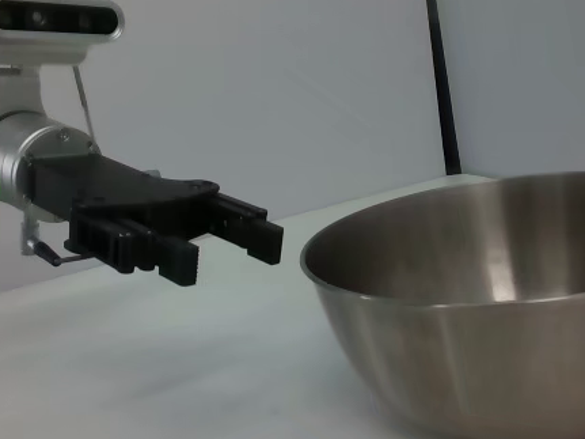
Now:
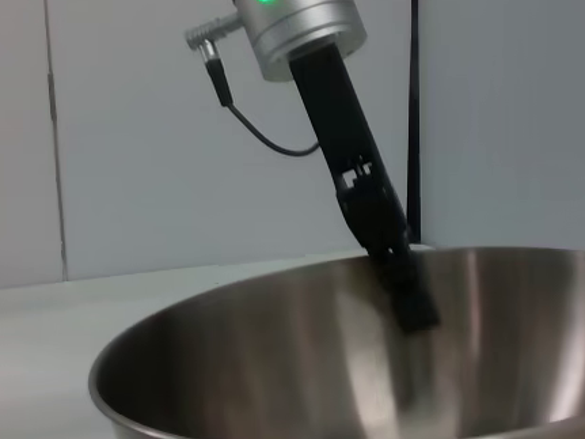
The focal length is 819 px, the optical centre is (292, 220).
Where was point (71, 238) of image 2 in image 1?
hidden
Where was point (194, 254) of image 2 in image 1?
hidden
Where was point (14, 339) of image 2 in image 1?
[81, 322]
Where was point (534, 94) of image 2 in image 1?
[554, 7]
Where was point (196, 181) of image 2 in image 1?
[230, 146]
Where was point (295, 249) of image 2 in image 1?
[336, 197]
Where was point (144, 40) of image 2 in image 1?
[158, 14]
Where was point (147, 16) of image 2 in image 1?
out of view
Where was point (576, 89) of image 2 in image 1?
out of view
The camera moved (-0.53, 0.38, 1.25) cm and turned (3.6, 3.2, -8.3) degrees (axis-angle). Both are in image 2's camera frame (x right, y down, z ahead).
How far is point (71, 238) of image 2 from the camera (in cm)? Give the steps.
Match in image 1: hidden, so can't triangulate
Depth: about 81.5 cm
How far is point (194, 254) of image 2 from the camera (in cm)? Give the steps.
Match in image 1: hidden, so can't triangulate
Depth: about 86.7 cm
